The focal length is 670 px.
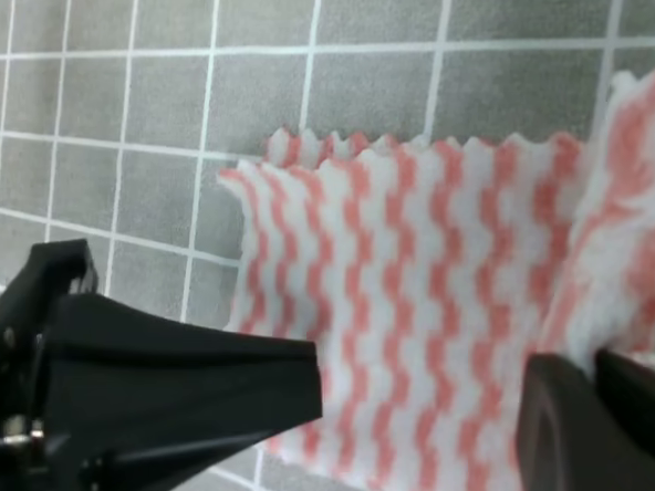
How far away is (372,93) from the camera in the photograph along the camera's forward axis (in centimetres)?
21.3

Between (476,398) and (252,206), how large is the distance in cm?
10.2

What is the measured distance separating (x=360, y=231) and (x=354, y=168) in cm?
2.0

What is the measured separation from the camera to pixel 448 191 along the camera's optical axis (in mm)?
195

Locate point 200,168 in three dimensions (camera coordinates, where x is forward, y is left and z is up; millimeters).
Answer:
(257, 48, 29)

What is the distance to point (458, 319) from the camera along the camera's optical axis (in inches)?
7.35

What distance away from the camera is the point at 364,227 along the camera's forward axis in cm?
21.0

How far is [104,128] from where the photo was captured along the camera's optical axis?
11.43 inches

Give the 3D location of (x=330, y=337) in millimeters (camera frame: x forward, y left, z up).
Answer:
(216, -1, -30)

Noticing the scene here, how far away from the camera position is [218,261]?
0.251m

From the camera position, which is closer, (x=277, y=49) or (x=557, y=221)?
(x=557, y=221)

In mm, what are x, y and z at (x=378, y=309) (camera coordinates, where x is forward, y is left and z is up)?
(205, -16, -19)

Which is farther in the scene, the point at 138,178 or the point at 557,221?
the point at 138,178

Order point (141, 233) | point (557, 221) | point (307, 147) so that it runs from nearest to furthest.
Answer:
point (557, 221) < point (307, 147) < point (141, 233)

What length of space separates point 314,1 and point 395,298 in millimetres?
102

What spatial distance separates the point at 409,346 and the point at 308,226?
0.176ft

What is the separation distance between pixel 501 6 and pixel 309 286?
0.333 ft

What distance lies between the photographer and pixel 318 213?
219 mm

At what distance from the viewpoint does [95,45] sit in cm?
29.2

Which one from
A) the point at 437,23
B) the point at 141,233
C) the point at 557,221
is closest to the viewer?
the point at 557,221

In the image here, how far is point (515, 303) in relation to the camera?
17.7cm

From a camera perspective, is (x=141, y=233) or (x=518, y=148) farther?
(x=141, y=233)
